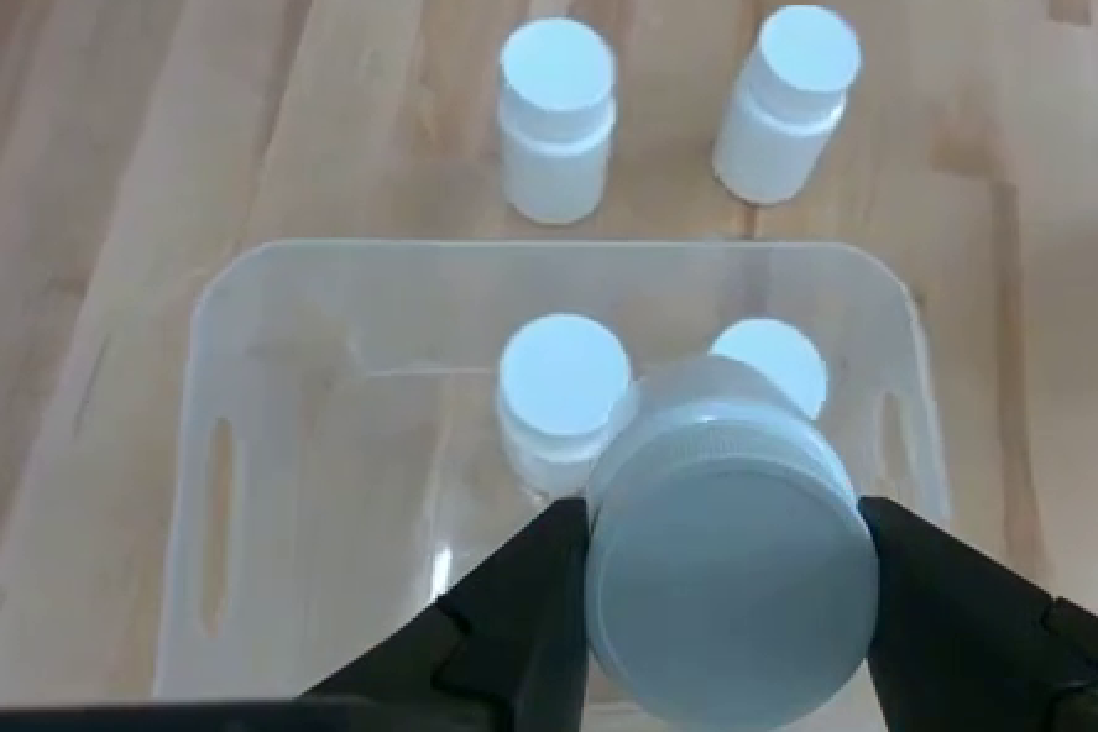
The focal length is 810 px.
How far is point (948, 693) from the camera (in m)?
0.08
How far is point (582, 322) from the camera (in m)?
0.22
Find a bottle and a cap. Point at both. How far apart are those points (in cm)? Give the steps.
Bottle: pixel (802, 65), depth ≈ 26.9 cm
Cap: pixel (555, 105), depth ≈ 25.1 cm
Gap across the image ≈ 8.3 cm
Depth gap = 26.9 - 25.1 = 1.8 cm
Straight-line distance = sqrt(gap across the image^2 + depth gap^2) = sqrt(8.3^2 + 1.8^2) = 8.5 cm
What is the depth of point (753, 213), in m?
0.33
